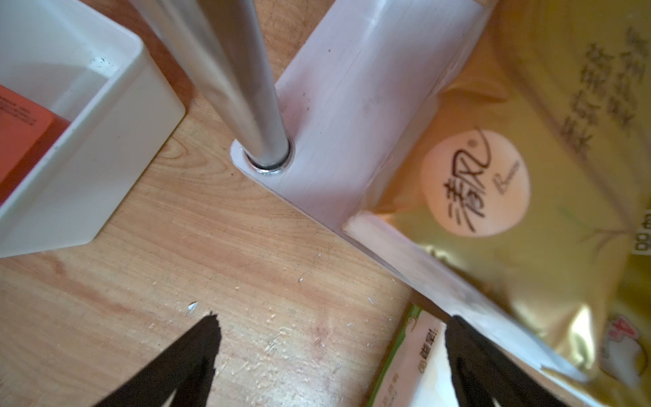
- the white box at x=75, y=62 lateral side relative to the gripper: Left.
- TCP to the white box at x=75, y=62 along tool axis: 155 mm.
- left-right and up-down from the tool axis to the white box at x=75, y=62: 213 mm to the left / 96 mm up.
